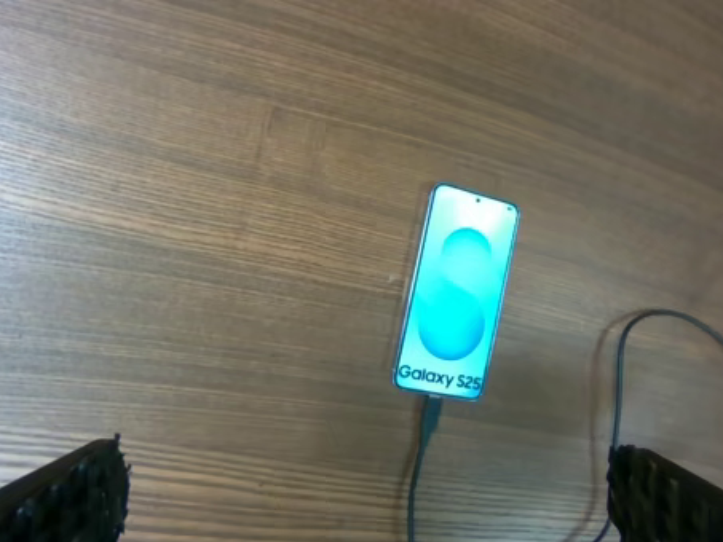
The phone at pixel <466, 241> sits 36.9cm from the camera.
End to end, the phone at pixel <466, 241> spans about 14.5cm.
